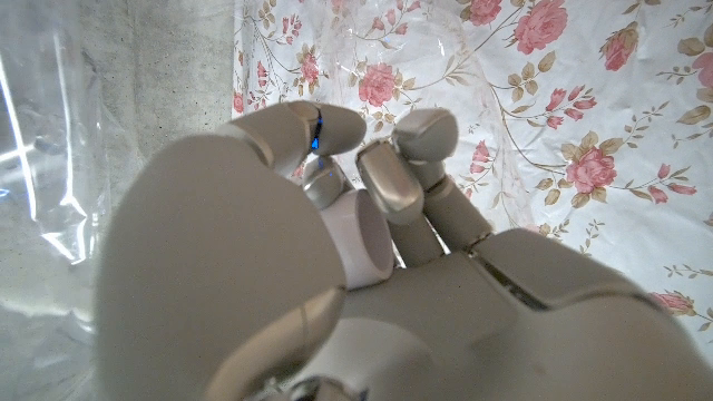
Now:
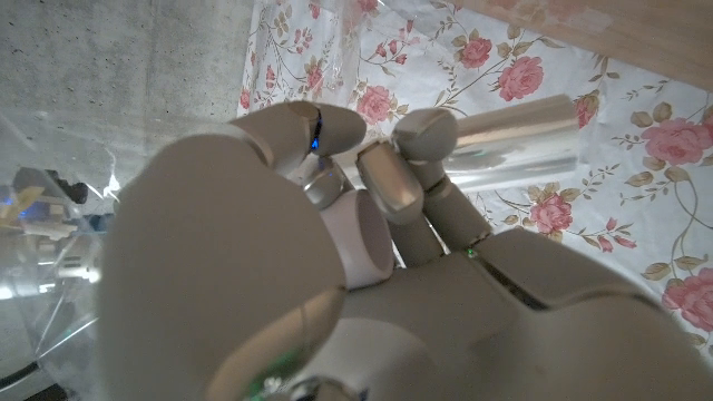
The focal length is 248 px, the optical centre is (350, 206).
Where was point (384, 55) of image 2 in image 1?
[383, 28]
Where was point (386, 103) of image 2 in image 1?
[390, 80]
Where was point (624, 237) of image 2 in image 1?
[680, 184]
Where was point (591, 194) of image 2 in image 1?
[636, 141]
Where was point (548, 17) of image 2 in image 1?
out of view
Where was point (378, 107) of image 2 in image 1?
[382, 86]
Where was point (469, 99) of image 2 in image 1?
[483, 60]
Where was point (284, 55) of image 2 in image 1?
[274, 48]
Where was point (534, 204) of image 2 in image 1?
[569, 163]
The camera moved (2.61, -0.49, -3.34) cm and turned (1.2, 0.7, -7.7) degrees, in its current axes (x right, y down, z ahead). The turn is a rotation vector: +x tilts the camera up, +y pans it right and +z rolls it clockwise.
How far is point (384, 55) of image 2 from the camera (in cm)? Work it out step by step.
In image 1: (383, 28)
Lens distortion: small, but non-square pixels can throw off triangulation
Depth by eye ≈ 52.6 cm
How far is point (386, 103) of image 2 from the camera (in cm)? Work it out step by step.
In image 1: (390, 80)
Lens distortion: small, but non-square pixels can throw off triangulation
Depth by eye ≈ 54.4 cm
